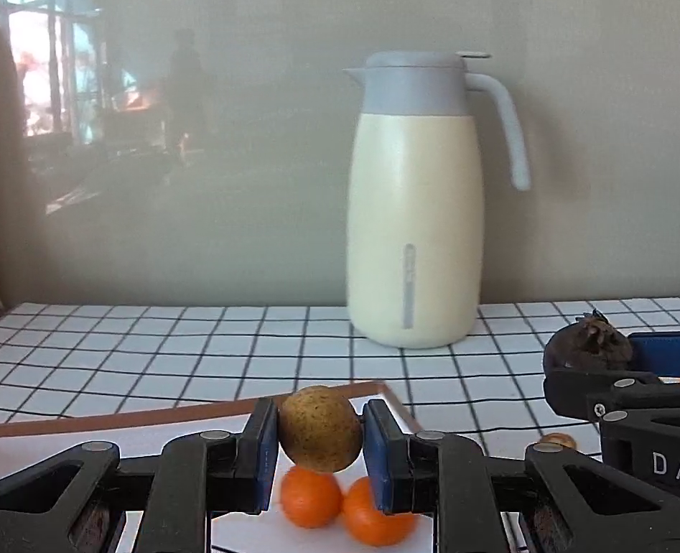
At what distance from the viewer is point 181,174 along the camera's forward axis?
1.963 feet

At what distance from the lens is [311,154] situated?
588 millimetres

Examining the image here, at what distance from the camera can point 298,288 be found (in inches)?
25.02

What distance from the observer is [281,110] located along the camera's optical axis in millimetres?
574

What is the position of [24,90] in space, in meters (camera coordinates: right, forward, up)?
(-0.395, 0.564, 0.236)

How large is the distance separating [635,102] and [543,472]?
2.028 ft

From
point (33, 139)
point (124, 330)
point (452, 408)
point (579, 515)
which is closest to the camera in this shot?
point (579, 515)

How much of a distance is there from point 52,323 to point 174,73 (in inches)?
12.67

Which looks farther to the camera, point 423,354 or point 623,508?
point 423,354

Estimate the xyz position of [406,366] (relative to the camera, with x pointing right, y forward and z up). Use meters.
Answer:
(0.060, 0.474, -0.080)

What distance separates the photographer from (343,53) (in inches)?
21.75

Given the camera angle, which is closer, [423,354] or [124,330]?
[423,354]

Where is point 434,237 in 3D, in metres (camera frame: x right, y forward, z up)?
(0.083, 0.466, 0.034)

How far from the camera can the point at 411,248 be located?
46.6cm

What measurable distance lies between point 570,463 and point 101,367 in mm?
470

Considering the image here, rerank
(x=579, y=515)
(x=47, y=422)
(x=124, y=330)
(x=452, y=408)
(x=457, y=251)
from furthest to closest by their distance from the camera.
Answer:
(x=124, y=330) → (x=457, y=251) → (x=452, y=408) → (x=47, y=422) → (x=579, y=515)

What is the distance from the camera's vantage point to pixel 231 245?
62.2cm

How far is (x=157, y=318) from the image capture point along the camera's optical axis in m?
0.574

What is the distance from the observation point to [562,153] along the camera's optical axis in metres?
0.578

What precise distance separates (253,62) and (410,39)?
0.575ft

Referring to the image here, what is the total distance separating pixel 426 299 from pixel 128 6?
468 mm

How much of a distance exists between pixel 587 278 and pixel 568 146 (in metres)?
0.167

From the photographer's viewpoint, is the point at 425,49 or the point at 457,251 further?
the point at 425,49
